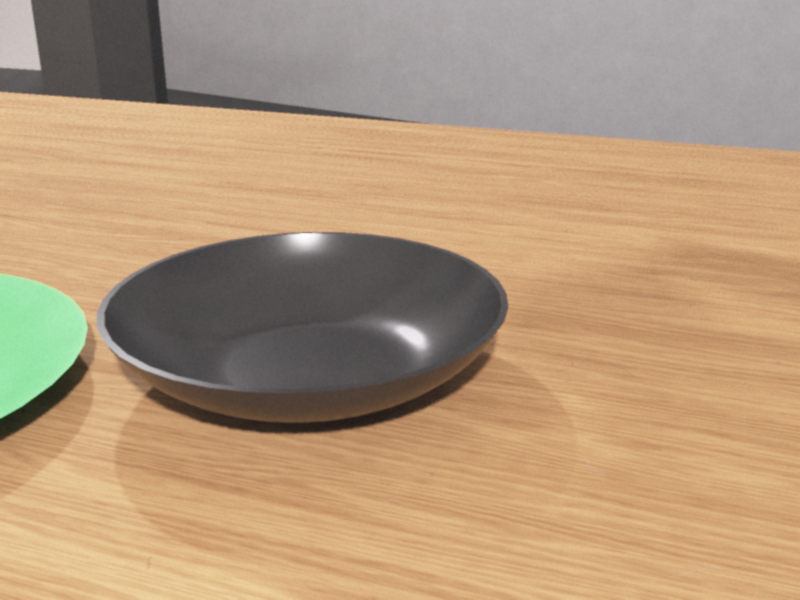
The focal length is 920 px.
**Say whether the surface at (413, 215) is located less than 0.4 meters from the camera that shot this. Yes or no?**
No.

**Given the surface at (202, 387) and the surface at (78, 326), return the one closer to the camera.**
The surface at (202, 387).

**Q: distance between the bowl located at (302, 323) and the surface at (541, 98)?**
~3.722 meters.

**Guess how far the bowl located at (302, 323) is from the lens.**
~0.440 meters.

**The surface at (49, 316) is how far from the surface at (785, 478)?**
~0.316 meters.

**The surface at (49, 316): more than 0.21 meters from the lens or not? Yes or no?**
Yes.

